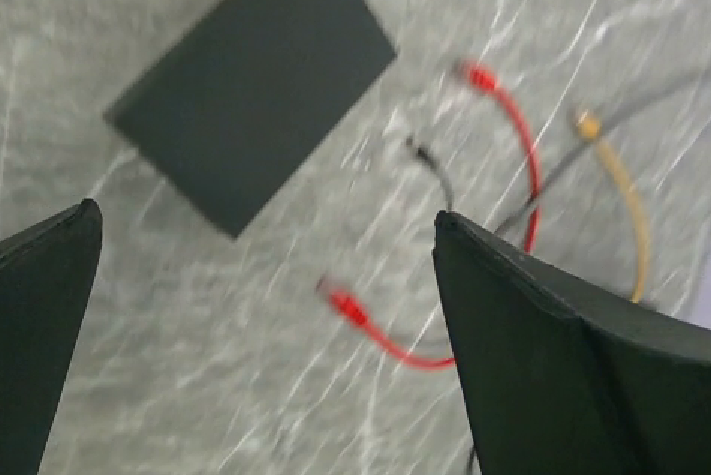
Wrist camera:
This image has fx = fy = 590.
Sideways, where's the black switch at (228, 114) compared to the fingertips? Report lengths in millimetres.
Left 29 millimetres.

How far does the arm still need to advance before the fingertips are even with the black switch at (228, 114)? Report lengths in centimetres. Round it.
14 centimetres.

